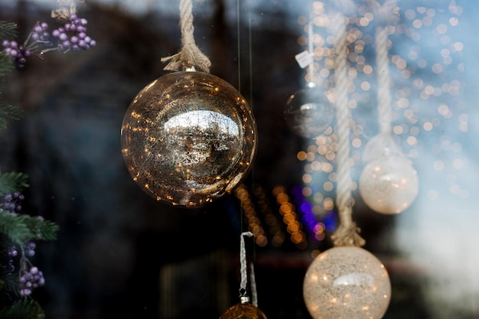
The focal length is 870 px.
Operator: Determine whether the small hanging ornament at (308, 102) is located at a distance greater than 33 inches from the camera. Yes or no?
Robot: Yes
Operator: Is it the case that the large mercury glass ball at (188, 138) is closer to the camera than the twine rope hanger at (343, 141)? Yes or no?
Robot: Yes
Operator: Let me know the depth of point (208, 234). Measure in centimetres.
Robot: 167.0 centimetres
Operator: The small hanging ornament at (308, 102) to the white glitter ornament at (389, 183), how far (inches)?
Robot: 6.8 inches
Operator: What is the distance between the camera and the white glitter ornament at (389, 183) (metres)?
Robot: 1.300 metres
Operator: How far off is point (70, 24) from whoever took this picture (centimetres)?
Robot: 116.0 centimetres
